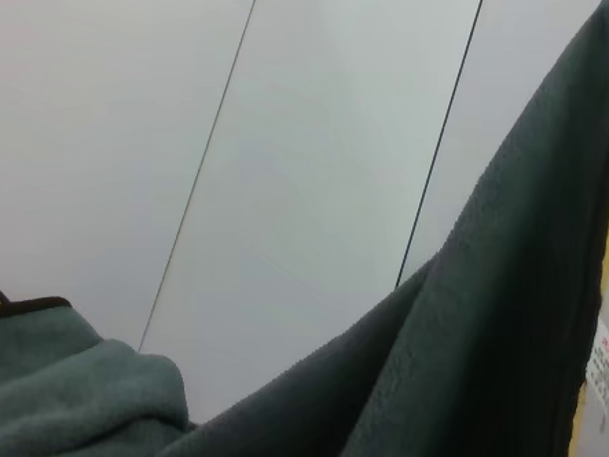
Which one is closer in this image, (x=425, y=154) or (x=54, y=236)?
(x=54, y=236)

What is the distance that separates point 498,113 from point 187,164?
0.353 meters

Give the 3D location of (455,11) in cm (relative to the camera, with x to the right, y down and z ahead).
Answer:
(14.2, -20.3, 78.7)

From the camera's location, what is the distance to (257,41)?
0.633 metres

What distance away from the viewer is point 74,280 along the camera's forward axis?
54.3 cm

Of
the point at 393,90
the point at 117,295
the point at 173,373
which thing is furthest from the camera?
the point at 393,90

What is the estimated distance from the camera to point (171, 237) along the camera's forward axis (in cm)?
60.2

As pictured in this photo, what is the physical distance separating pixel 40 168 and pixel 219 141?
0.488 feet

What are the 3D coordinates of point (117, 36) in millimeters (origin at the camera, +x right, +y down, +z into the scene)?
(-120, -123, 542)

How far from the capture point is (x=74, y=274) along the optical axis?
54.2 centimetres

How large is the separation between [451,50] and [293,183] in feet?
0.741

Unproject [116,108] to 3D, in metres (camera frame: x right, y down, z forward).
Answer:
(-0.123, -0.078, 0.549)

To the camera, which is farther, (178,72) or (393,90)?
(393,90)

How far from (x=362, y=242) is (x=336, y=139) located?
10.3 centimetres

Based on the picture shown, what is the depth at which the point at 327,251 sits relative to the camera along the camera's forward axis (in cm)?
72.9

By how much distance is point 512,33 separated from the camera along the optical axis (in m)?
0.805

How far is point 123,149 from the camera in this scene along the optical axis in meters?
0.558

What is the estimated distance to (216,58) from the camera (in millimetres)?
608

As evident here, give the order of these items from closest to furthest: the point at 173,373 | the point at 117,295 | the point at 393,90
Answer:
1. the point at 173,373
2. the point at 117,295
3. the point at 393,90

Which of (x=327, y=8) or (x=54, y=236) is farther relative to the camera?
(x=327, y=8)

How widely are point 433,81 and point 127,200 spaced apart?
1.130ft

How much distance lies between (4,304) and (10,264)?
0.036 metres

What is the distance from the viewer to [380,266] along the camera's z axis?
0.782 meters
